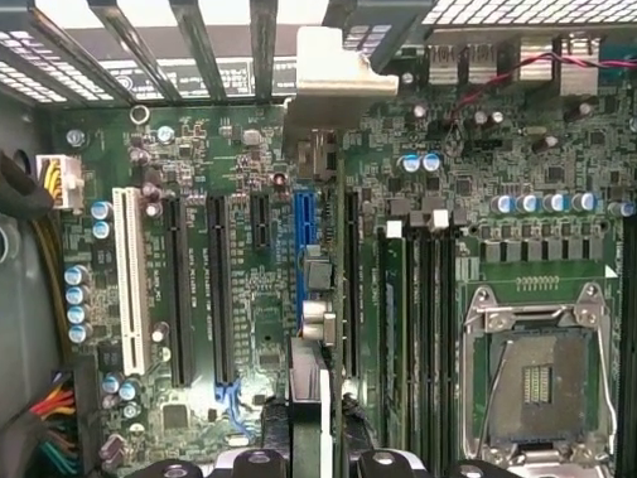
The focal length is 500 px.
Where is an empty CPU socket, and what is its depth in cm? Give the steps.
Location: (539, 386)
Opposite edges: (534, 302), (537, 448)
Span in the image = √((537 - 534)² + (448 - 302)²) = 146 px
Physical span ≈ 7.6 cm
Distance from the camera = focal length · physical span / span in the image = 500 · 7.6 / 146 = 26.0 cm
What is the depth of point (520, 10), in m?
0.185
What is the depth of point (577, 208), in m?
0.240
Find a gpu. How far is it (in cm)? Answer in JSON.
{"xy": [309, 390], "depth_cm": 13.5}
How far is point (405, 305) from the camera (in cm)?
24.2
